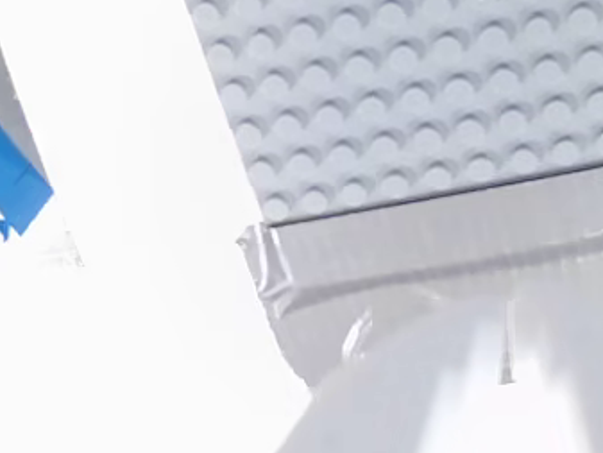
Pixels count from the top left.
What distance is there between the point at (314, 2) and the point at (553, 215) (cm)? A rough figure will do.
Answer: 6cm
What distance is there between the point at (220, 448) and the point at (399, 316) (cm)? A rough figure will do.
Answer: 6cm
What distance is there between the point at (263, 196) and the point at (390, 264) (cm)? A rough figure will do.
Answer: 3cm
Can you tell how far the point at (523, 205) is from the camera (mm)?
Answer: 182mm
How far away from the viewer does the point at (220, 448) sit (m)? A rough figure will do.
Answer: 0.23m
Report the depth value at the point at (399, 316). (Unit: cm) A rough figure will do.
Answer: 20cm
